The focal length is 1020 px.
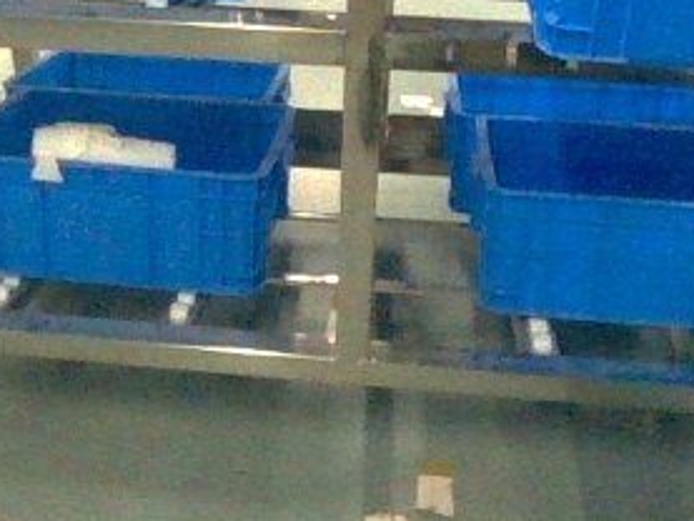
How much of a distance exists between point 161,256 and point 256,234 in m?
0.13

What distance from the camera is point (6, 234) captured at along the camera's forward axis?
4.212ft

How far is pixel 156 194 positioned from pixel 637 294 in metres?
0.60

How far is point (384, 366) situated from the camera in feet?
3.96

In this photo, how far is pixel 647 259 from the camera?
4.068 ft

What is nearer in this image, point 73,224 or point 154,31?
point 154,31

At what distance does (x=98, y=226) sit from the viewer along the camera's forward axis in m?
1.27

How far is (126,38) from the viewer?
3.237ft

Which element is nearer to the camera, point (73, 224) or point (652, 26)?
point (652, 26)

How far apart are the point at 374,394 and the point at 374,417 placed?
44mm

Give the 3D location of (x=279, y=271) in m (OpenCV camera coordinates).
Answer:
(-0.099, 0.016, 1.484)

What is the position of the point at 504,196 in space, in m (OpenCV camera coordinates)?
(0.186, -0.077, 1.214)

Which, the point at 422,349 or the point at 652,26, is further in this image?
the point at 422,349

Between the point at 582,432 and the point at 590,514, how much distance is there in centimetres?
15.0

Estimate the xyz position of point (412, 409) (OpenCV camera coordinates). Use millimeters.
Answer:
(94, 218, 1528)

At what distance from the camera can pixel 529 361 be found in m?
1.23

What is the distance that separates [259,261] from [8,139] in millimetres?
419

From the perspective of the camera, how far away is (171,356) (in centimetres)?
122.8

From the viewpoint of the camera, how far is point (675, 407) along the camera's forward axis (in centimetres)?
122.0

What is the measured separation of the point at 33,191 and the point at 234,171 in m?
0.35

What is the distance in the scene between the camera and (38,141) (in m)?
1.23
